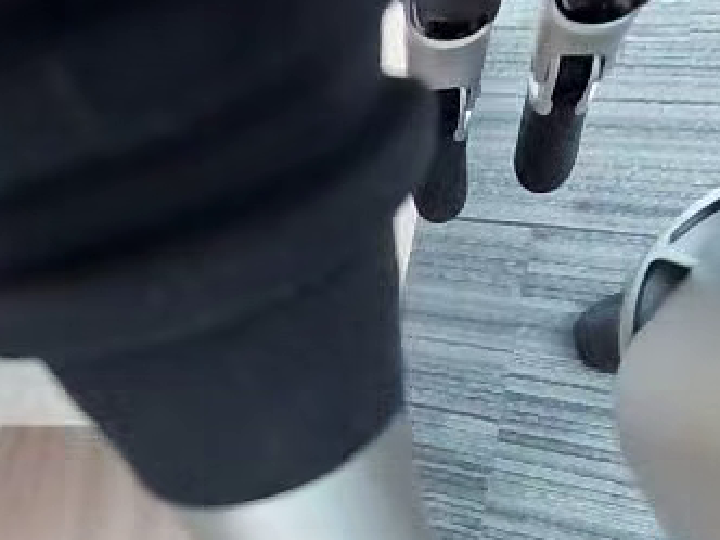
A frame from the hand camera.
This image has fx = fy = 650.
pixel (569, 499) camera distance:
536 mm
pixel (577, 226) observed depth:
592 mm
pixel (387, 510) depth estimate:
60 mm
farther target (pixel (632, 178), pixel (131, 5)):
pixel (632, 178)
